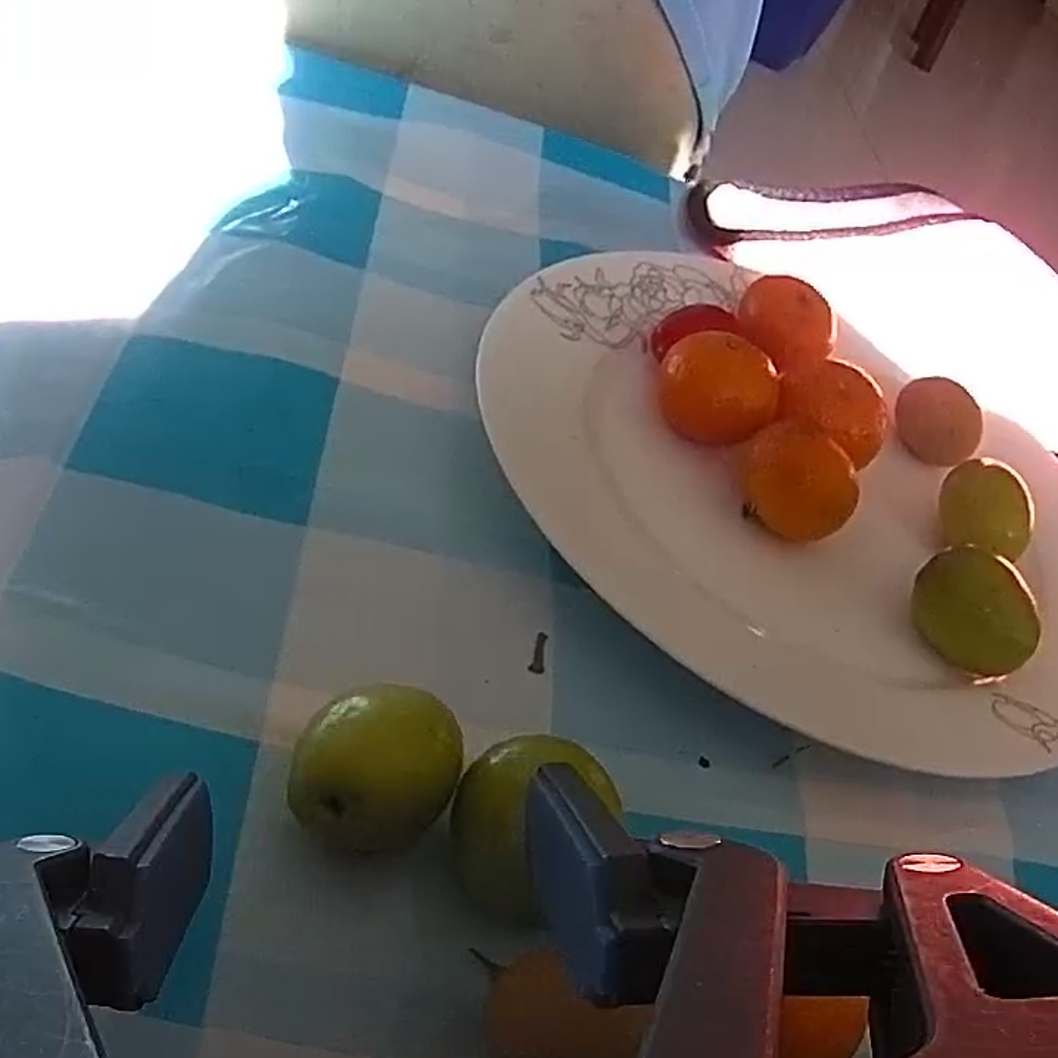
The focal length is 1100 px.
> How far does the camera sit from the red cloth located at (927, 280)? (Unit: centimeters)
37.5 cm
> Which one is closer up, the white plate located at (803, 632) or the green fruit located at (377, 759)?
The green fruit
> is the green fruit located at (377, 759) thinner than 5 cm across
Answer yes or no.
Yes
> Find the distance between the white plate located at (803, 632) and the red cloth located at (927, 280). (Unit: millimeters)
211 mm
